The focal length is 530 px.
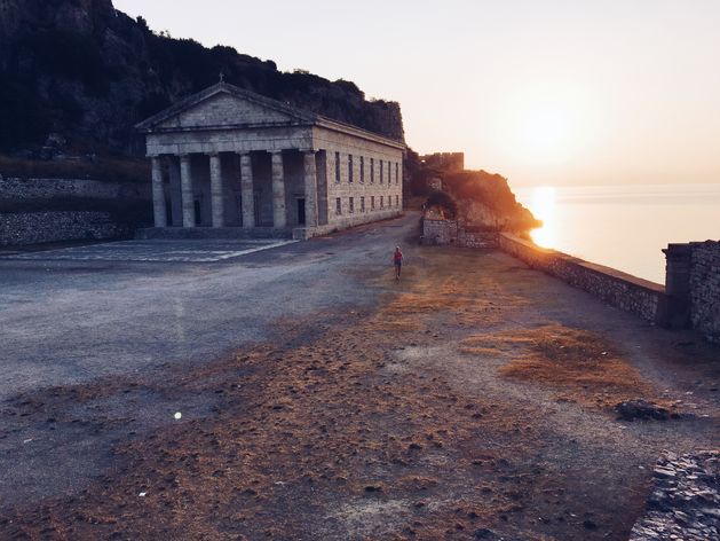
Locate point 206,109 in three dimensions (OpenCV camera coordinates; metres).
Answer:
(-12.75, -13.37, 43.83)

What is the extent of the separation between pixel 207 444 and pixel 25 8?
76472 mm

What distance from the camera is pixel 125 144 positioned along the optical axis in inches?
2671

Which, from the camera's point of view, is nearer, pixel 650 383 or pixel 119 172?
pixel 650 383

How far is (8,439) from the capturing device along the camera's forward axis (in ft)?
26.8

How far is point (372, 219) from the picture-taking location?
190 ft

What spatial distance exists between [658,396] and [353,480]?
589 cm

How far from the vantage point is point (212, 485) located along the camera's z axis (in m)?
6.75

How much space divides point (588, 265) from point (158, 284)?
17.1m

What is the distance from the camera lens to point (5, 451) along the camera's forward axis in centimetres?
780

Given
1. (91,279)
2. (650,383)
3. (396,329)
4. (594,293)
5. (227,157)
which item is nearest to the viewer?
(650,383)

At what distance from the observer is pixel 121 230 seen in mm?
46444

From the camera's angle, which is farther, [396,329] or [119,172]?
[119,172]

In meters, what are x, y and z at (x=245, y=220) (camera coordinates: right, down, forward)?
(-9.66, -4.21, 44.52)

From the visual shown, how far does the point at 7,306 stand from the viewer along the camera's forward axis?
18330 mm

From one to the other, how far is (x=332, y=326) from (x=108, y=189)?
4383cm

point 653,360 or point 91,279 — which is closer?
point 653,360

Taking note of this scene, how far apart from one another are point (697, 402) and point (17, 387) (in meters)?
12.5

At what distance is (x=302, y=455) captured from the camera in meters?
7.46

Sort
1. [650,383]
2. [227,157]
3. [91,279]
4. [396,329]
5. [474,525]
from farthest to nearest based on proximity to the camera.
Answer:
[227,157] → [91,279] → [396,329] → [650,383] → [474,525]

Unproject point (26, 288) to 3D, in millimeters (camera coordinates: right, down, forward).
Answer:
(-13910, 738, 22015)

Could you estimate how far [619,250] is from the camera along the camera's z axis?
225 ft

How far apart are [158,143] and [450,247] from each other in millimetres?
27584
